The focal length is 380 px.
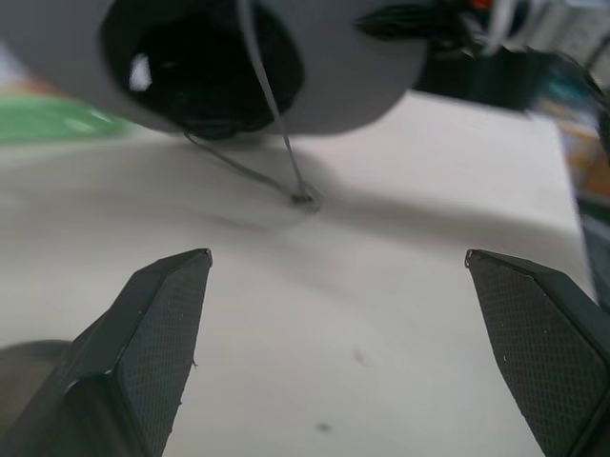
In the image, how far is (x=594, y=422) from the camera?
62 millimetres

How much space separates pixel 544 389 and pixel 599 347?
0.056 ft

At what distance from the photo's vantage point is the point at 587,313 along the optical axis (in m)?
0.06

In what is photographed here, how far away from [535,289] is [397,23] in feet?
0.91

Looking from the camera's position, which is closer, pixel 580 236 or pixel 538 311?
pixel 538 311

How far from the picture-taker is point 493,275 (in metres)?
0.09

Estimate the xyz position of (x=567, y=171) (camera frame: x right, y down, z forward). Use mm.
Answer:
(387, -87, 549)

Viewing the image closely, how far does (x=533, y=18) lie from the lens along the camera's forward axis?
291 millimetres

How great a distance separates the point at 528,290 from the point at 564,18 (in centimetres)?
32.5

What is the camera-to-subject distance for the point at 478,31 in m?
0.29

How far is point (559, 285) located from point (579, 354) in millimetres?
15

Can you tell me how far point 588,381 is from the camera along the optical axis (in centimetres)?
6.0

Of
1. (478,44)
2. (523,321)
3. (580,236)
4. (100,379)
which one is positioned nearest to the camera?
(100,379)

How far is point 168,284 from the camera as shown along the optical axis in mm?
75

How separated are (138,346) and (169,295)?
0.01m

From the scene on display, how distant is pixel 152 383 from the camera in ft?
0.21

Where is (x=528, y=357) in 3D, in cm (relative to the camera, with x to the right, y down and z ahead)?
(4.6, 2.6, 7.6)

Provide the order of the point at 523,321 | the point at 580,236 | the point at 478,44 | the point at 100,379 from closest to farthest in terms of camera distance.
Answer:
the point at 100,379, the point at 523,321, the point at 478,44, the point at 580,236

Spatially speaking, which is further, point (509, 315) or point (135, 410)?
point (509, 315)

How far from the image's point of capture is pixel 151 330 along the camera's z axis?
0.07 m

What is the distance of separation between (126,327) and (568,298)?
79 millimetres

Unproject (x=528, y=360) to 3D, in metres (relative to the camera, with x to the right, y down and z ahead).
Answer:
(0.046, 0.027, 0.076)
